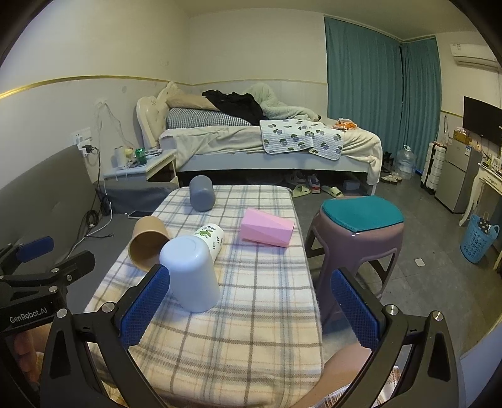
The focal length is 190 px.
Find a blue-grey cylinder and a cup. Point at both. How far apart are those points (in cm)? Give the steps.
Blue-grey cylinder: at (203, 199), depth ≈ 49.2 cm
Cup: at (211, 234), depth ≈ 33.6 cm
Gap in the image plane ≈ 9.1 cm
Depth gap = 49.2 − 33.6 = 15.6 cm
Straight-line distance = √(gap in the image plane² + depth gap²) = √(9.1² + 15.6²) = 18.1 cm
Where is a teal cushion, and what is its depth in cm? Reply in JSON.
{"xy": [358, 214], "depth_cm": 55.4}
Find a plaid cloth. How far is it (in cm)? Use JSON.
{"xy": [178, 116], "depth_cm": 157.8}
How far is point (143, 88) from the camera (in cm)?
132.8
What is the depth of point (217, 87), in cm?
245.6
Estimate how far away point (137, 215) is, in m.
0.869
